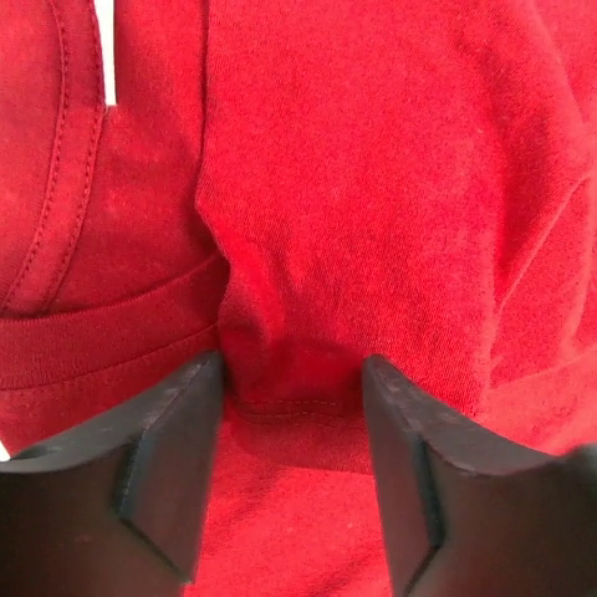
lateral correction for the red cloth at 450,187: Right
end effector to the red cloth at 450,187 axial: 3.6 cm
